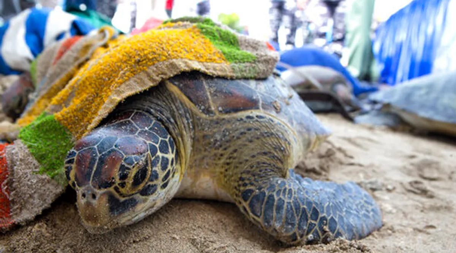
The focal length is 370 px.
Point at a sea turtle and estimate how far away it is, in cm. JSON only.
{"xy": [215, 160], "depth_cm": 51.8}
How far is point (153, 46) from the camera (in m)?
0.505
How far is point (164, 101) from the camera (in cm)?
50.7
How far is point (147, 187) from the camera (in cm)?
42.0
